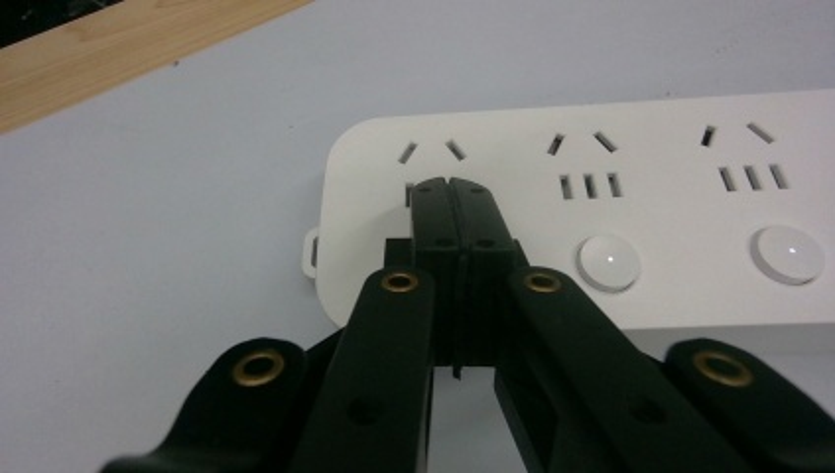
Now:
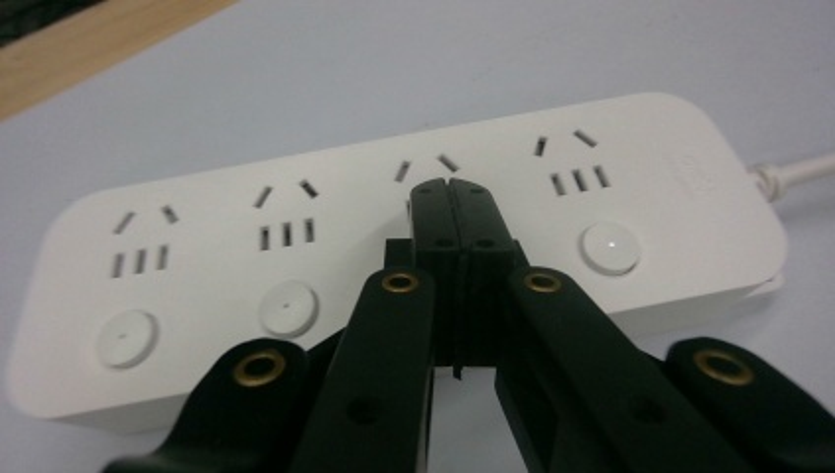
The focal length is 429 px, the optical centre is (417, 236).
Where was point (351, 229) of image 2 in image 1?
[656, 189]
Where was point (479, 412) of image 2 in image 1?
hidden
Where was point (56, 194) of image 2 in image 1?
[274, 120]
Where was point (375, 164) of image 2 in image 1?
[669, 125]
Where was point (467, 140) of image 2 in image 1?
[772, 112]
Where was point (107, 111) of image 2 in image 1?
[315, 43]
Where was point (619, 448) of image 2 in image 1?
on the gripper
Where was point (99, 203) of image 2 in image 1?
[374, 131]
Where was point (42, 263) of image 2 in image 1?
[326, 183]
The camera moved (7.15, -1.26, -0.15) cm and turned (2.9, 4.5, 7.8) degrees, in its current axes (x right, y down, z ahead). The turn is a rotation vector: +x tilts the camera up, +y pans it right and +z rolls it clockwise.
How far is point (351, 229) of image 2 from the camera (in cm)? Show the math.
Match in image 1: (656, 189)
Lens distortion: small
Without the rotation = (656, 189) rotated by (-2.9, -4.5, -7.8) degrees = (606, 184)
Parallax in x = 606 - 351 = 255 px
Pixels from centre = 606 - 417 = 189 px
Depth = (focal length * move right - pixels from centre * move ahead) / parallax = (429 * 7.15 - 189 * (-0.15)) / 255 = (3067.35 - (-28.35)) / 255 = 3095.7 / 255 = 12.1 cm
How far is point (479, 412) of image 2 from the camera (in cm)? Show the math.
Match in image 1: hidden, so can't triangulate
Estimated depth ≈ 12.7 cm
